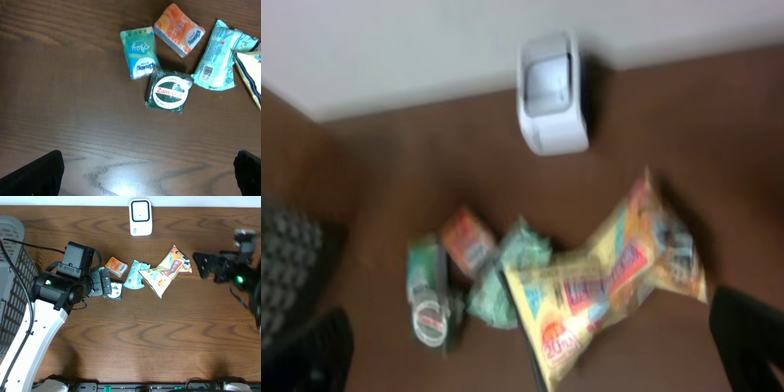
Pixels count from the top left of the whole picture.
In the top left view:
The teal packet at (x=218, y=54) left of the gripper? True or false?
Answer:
false
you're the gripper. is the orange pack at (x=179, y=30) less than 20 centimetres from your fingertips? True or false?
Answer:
false
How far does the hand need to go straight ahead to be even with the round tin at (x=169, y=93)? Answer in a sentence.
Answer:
In the gripper's forward direction, the gap from the tips to the round tin at (x=169, y=93) measures 18 centimetres.
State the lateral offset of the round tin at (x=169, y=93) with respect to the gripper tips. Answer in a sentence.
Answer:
The lateral shift required before the jaws line up with the round tin at (x=169, y=93) is 3 centimetres to the right.
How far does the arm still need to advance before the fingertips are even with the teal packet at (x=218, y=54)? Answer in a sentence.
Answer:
Only counting the approach direction, the teal packet at (x=218, y=54) is forward of the fingertip plane by 22 centimetres.
